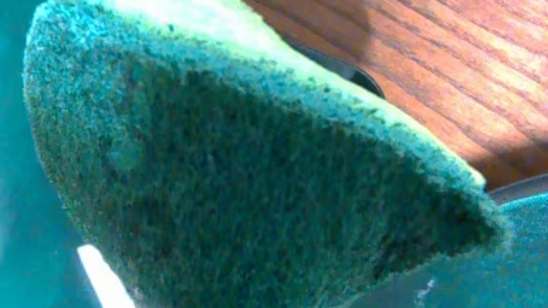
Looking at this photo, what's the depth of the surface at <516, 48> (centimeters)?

About 23.9 centimeters

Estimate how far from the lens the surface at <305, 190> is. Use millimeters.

About 63 millimeters

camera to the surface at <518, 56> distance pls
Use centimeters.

About 24.0 centimeters

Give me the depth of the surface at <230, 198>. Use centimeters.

About 6.3 centimeters

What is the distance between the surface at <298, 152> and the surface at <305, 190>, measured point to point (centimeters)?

About 0.5 centimeters

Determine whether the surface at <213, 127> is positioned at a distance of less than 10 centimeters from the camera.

Yes

